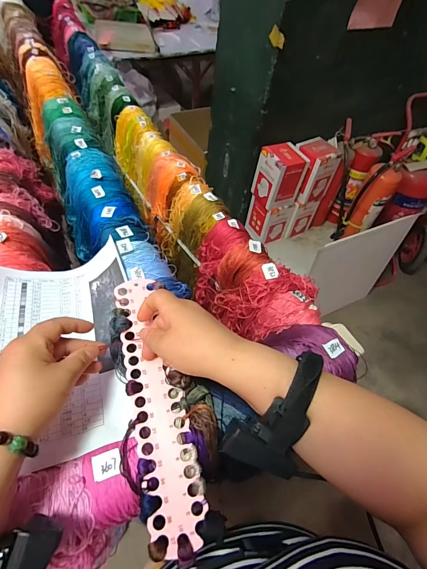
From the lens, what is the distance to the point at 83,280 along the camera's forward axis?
19.45 inches

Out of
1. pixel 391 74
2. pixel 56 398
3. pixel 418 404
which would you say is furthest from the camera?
pixel 418 404

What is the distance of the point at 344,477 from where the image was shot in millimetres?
261

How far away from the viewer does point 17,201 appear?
0.624 m

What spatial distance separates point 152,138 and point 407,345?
163.7cm

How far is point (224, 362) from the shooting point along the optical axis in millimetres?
284

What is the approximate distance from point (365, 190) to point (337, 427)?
1328 mm

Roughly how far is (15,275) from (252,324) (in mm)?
390

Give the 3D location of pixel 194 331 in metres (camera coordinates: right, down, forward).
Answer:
(-0.019, 0.045, 0.300)

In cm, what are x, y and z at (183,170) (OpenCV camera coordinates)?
(-7.1, -27.4, 74.0)

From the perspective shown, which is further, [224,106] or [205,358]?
[224,106]

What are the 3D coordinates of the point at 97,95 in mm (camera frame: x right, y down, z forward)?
(-405, -663, 1078)

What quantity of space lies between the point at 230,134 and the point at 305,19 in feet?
1.621

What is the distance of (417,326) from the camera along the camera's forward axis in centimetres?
170.9

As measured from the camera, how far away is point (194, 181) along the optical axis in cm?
71.0

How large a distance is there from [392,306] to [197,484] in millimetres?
1778

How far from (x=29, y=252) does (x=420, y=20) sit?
1628 millimetres

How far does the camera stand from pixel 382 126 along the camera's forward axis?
145.5 cm

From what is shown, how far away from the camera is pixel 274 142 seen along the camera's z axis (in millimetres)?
1252

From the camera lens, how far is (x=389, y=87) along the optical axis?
1343 mm

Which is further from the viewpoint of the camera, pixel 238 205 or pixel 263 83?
pixel 238 205

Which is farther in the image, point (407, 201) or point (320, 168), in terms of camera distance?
point (407, 201)

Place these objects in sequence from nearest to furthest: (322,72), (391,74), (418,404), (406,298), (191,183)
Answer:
1. (191,183)
2. (322,72)
3. (391,74)
4. (418,404)
5. (406,298)
